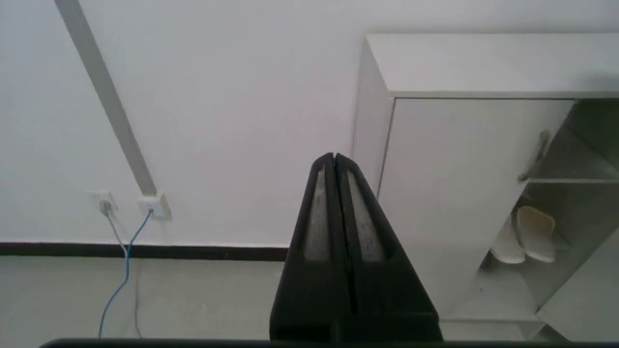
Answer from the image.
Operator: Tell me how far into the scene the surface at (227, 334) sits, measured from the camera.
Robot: I'd estimate 0.999 m.
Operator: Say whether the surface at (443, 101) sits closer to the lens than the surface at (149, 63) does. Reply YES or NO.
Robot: YES.
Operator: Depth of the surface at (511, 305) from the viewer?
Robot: It's about 0.936 m away.
